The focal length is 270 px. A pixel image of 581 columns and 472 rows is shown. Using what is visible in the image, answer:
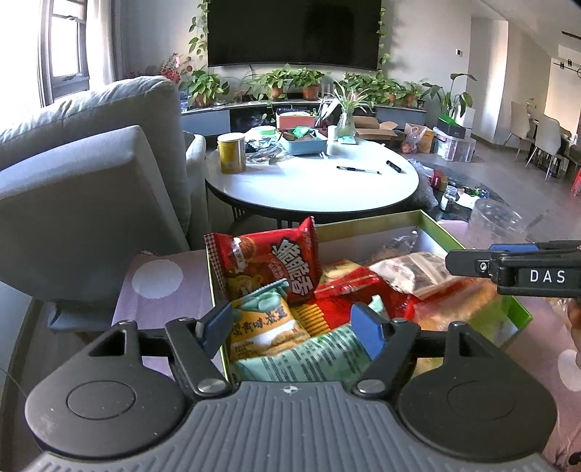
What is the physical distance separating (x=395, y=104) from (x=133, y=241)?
2623 mm

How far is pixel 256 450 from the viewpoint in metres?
0.040

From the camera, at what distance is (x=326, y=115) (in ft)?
3.681

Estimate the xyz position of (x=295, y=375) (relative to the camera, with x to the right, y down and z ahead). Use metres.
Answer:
(0.003, 0.086, 0.161)

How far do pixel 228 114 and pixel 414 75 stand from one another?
1998 mm

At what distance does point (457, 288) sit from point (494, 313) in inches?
2.01

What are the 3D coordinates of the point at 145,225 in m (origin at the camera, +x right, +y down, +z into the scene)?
(-0.230, -0.027, 0.391)

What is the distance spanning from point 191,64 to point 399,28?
2059 mm

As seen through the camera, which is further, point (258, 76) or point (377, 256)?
point (258, 76)

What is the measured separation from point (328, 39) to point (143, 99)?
2.312 meters

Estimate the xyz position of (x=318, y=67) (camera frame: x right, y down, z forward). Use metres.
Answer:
(0.257, -1.570, 2.071)

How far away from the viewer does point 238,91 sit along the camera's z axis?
2032mm

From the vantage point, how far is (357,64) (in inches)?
83.27

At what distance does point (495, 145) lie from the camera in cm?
315.0

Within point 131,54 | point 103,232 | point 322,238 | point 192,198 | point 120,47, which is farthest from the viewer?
point 131,54

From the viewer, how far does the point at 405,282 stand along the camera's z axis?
209 millimetres

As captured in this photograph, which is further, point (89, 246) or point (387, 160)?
point (387, 160)

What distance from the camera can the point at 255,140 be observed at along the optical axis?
0.987m

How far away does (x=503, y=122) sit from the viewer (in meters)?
2.895

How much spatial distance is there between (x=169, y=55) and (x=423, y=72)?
99.77 inches

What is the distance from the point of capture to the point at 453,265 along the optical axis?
15.8 centimetres

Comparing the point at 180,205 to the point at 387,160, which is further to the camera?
the point at 387,160

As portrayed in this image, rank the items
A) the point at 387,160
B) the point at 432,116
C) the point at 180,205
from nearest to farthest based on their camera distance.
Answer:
the point at 180,205, the point at 387,160, the point at 432,116
